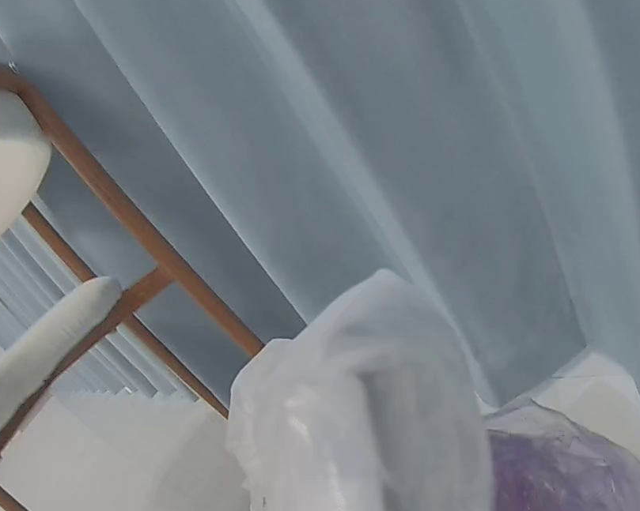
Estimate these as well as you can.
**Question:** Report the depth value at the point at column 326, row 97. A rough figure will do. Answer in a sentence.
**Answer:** From where the picture was taken, the point at column 326, row 97 is about 327 millimetres away.

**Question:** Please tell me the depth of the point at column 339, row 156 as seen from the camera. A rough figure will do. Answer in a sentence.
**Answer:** The point at column 339, row 156 is at a depth of 361 millimetres.

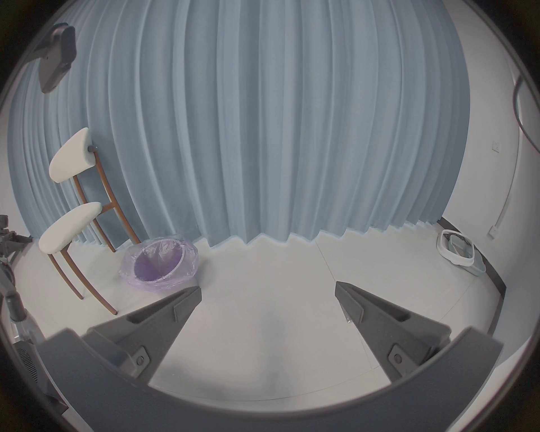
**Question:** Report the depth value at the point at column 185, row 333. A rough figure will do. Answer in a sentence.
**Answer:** From where the picture was taken, the point at column 185, row 333 is about 426 millimetres away.

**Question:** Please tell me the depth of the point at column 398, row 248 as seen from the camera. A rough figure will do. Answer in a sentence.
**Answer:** The point at column 398, row 248 is at a depth of 712 millimetres.

